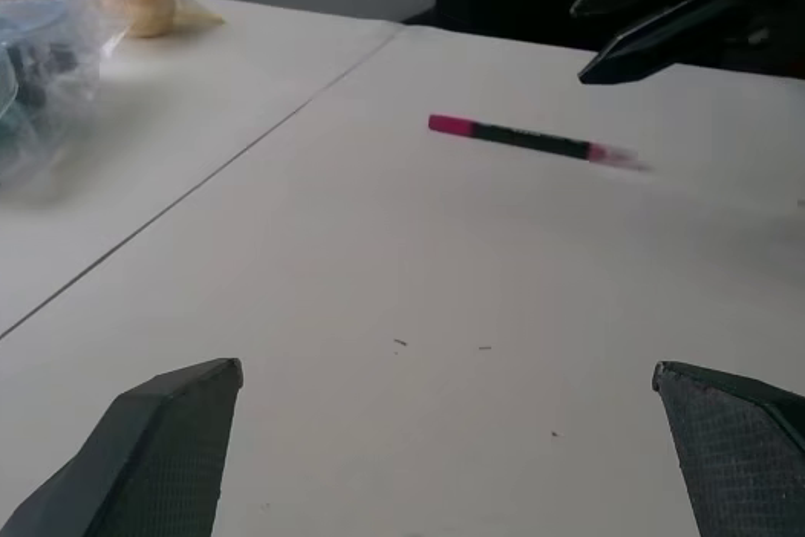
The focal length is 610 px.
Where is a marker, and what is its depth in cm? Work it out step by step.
Location: (525, 136)
Opposite edges: (428, 120), (640, 161)
Apparent span = √((640 - 428)² + (161 - 120)²) = 216 px
Real span ≈ 14.3 cm
Distance from the camera = focal length × real span / apparent span = 610 × 14.3 / 216 = 40.4 cm
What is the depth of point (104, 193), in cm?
33.1
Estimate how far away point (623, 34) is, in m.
0.299
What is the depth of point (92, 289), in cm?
27.0
